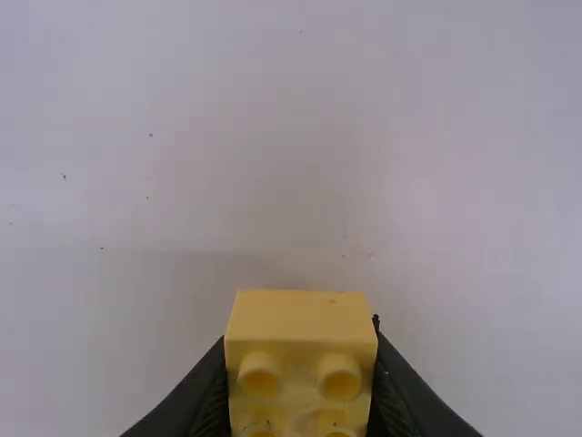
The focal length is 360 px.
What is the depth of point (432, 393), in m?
0.063
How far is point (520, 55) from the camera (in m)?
0.107
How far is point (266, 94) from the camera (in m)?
0.112
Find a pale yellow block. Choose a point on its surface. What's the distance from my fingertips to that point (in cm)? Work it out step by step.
Where the fingertips would meet: at (300, 351), depth: about 9.5 cm
Pale yellow block: at (300, 348), depth: about 7.6 cm
Ahead = object depth - fingertip depth = 7.6 - 9.5 = -1.9 cm
Right of the fingertips: about 0.0 cm
Down from the fingertips: about -0.7 cm
Straight-line distance = sqrt(ahead^2 + right^2 + down^2) = sqrt((-1.9)^2 + 0.0^2 + (-0.7)^2) = 2.0 cm
